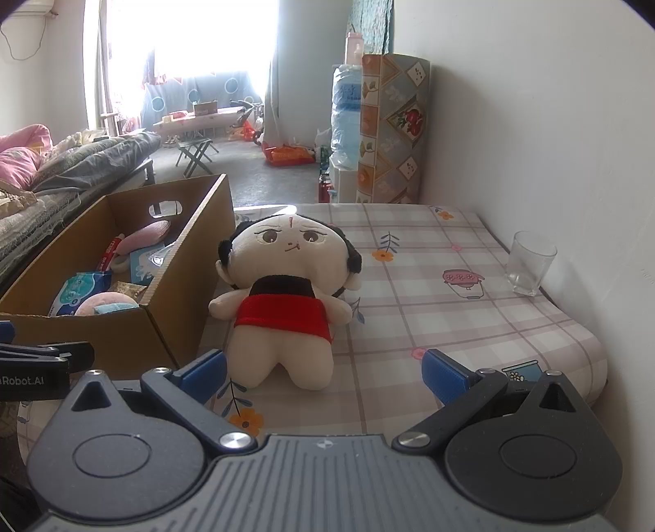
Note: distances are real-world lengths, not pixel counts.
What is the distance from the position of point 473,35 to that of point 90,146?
51.08 inches

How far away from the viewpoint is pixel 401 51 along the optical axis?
3.110 feet

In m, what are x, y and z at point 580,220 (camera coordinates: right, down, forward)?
(0.371, -0.085, 0.325)

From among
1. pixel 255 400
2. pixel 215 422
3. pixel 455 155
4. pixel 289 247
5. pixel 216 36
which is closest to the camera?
pixel 215 422

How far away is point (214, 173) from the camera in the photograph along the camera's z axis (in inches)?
87.73

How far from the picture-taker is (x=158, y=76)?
261.0 cm

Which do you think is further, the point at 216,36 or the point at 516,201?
the point at 216,36

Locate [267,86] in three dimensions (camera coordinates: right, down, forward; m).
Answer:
(-0.510, -1.661, 2.223)

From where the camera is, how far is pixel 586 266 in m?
0.322

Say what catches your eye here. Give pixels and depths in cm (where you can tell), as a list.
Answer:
- clear glass (530,262)
- plush doll (287,299): 28.5 cm
- checked tablecloth (450,319): 36.0 cm

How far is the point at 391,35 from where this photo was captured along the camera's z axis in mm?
1012

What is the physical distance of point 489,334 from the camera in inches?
13.09

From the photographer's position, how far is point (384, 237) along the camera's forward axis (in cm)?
53.0

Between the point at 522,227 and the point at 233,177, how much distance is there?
2055mm

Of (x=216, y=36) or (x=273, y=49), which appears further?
(x=216, y=36)

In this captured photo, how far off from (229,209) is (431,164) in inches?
24.64

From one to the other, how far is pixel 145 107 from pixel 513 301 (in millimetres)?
4384

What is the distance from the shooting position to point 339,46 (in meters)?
1.965
